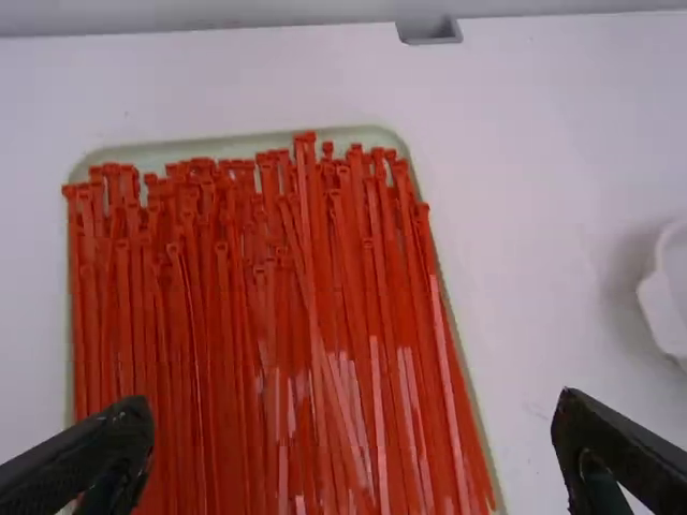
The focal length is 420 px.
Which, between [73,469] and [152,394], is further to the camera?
[152,394]

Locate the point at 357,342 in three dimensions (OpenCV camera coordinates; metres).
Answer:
(0.004, 0.057, 0.297)

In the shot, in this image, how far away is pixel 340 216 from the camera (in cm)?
32.0

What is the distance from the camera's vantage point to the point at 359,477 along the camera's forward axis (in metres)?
0.27

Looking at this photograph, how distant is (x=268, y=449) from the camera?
10.48 inches

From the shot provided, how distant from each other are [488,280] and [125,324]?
0.27 m

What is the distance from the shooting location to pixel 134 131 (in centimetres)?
33.4

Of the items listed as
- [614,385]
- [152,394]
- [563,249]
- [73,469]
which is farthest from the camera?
[563,249]

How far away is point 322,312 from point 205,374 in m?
0.09

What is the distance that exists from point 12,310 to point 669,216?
53.4 centimetres

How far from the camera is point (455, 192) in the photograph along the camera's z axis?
1.176ft

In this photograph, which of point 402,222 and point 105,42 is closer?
point 402,222

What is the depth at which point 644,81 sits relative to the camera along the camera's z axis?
43.6 centimetres

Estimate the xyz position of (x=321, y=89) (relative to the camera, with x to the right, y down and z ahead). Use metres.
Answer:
(-0.028, -0.154, 0.374)

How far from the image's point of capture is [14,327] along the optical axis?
0.27m

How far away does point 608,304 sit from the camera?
34.5 cm

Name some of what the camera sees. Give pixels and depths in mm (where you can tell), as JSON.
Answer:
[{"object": "white dish", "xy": [672, 300]}, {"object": "shallow pale green tray", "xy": [235, 140], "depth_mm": 336}]

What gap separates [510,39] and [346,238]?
0.965 ft
